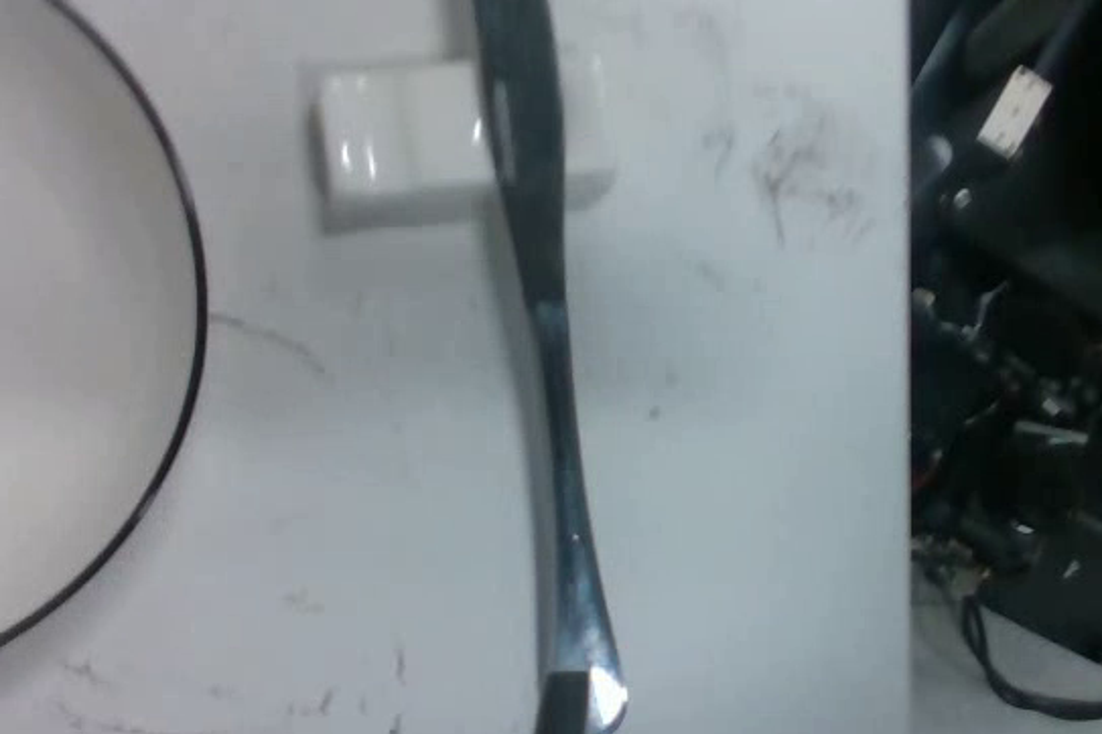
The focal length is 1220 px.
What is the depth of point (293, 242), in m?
0.307
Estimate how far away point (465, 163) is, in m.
0.298
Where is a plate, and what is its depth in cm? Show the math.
Location: (102, 248)
Opposite edges: (103, 41), (103, 564)
Apparent span = 564 - 41 = 523 px
Real span ≈ 11.5 cm
Distance = focal length * real span / apparent span = 1220 * 11.5 / 523 = 26.8 cm
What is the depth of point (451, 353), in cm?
31.2
